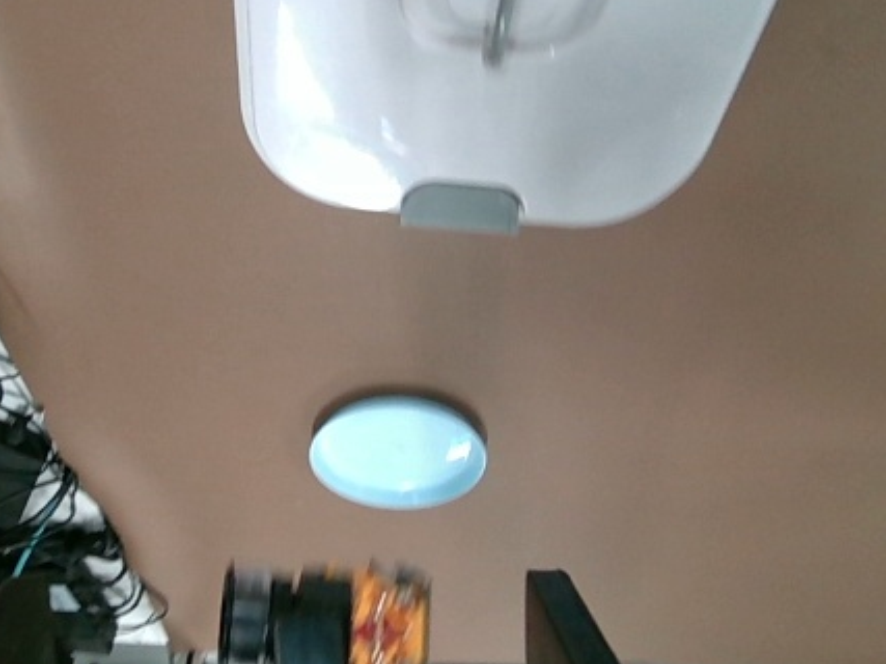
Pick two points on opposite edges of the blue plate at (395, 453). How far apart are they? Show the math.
Actual size ≈ 18.5 cm
Edge pixels: (310, 453), (486, 453)
Apparent size = 486 - 310 = 176 px
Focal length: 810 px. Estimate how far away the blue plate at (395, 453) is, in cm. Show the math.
Depth = focal length × actual size / apparent size = 810 × 18.5 / 176 = 85.1 cm
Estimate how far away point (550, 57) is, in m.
0.371
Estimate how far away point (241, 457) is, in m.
0.896
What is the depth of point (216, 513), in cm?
98.6
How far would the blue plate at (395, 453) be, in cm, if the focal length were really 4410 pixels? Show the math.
Depth = focal length × actual size / apparent size = 4410 × 18.5 / 176 = 463.6 cm
